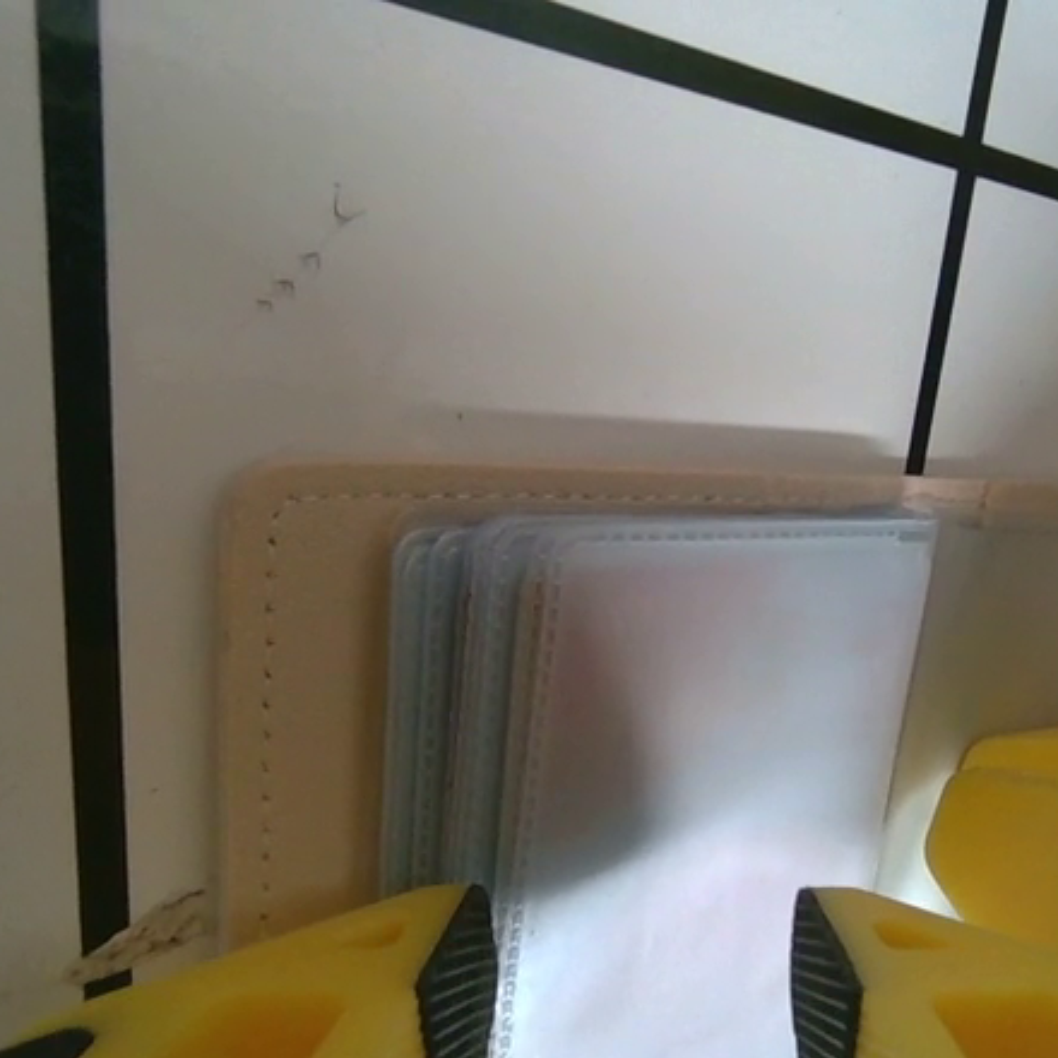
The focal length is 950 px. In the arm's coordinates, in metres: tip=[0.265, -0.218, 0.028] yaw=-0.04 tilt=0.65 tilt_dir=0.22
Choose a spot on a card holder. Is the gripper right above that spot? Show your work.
Card holder: pixel (679, 698)
Where the gripper would land: (589, 882)
Error right in the image: about 0.011 m
Error up in the image: about 0.018 m
Image right, in the arm's axes = (cos(yaw), sin(yaw)) = (cos(-0.04), sin(-0.04)) = (0.999, -0.040)
Image up, in the arm's axes = (-sin(yaw), cos(yaw)) = (0.040, 0.999)
Move = error right * image right + error up * image up = 0.011 * (0.999, -0.040) + 0.018 * (0.040, 0.999) = (0.012, 0.018) m
Target = tip + move = (0.265, -0.218) + (0.012, 0.018) = (0.277, -0.200) m
Distance to move = sqrt(0.012^2 + 0.018^2) = 0.022 m
Lined up (within 0.02 m)? 0.022 >= 0.02, so no
